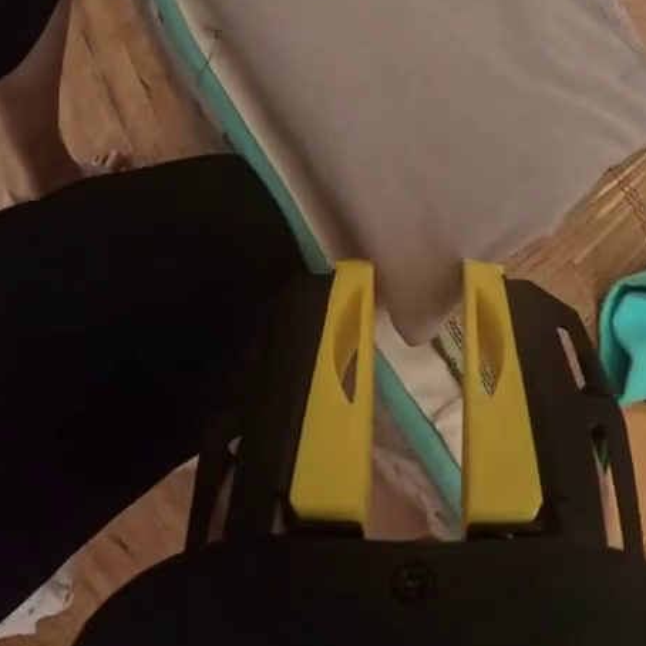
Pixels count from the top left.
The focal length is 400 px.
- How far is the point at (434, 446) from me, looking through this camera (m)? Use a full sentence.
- The point at (434, 446) sits 0.197 m from the camera.
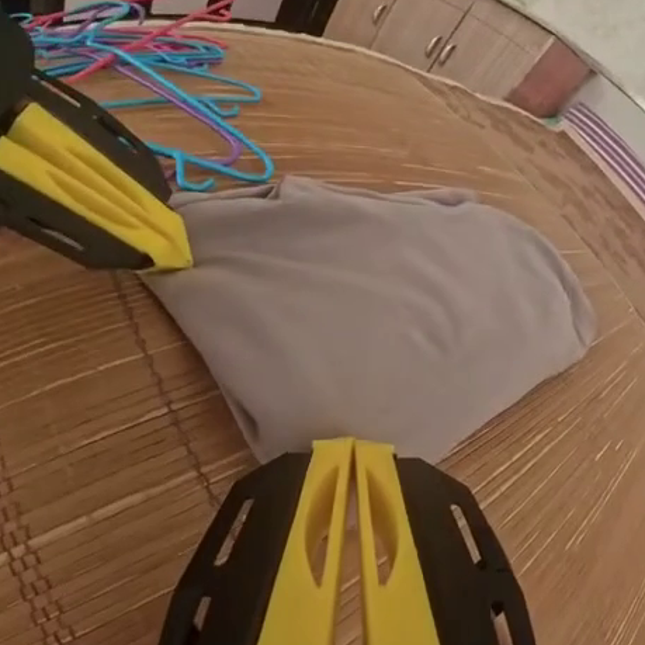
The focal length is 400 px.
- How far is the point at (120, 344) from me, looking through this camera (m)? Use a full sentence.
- The point at (120, 344) sits 0.203 m from the camera.
